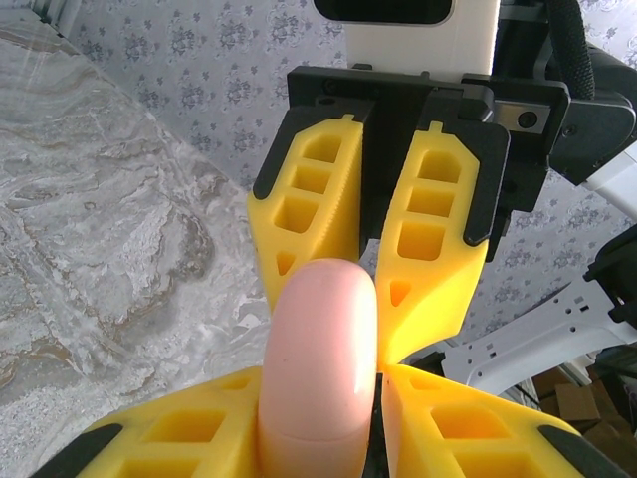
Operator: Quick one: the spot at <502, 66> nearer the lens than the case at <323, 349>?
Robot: No
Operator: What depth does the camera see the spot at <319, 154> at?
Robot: 0.122 m
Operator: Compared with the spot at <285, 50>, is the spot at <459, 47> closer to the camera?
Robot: Yes
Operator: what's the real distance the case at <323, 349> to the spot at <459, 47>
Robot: 0.113 m
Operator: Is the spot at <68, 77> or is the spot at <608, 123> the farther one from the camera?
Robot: The spot at <68, 77>
